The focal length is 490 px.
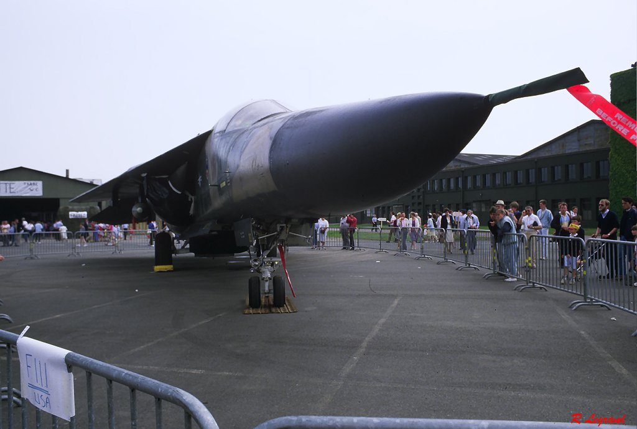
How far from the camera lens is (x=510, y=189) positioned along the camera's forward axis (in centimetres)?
4159

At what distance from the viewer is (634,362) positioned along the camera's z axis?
168 inches

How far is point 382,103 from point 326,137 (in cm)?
59

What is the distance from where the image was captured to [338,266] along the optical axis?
12.9m

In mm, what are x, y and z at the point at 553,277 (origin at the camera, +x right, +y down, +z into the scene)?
(4010, 1078, 8344)

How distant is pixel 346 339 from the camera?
5137 mm

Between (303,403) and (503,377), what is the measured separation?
1.65 metres

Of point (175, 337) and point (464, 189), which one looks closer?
point (175, 337)

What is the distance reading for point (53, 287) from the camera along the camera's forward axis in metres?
9.62

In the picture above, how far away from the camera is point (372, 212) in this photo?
39250mm

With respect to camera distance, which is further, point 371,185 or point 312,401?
point 371,185

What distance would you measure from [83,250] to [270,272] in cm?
1780

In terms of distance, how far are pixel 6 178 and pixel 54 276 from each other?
33.7 metres

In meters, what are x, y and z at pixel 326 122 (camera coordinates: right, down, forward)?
(0.07, -0.84, 4.46)

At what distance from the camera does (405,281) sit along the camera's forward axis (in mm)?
9766

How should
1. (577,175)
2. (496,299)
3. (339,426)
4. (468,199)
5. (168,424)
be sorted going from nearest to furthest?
1. (339,426)
2. (168,424)
3. (496,299)
4. (577,175)
5. (468,199)

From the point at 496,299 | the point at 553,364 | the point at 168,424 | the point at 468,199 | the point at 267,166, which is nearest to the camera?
the point at 168,424

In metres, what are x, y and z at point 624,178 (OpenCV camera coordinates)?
(12.48, -1.46, 19.91)

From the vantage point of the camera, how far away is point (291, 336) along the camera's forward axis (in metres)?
5.26

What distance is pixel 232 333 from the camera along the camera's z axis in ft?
17.8

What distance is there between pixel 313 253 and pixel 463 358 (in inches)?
552

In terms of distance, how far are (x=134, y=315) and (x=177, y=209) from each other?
3.20 meters

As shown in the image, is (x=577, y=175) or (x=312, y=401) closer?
(x=312, y=401)
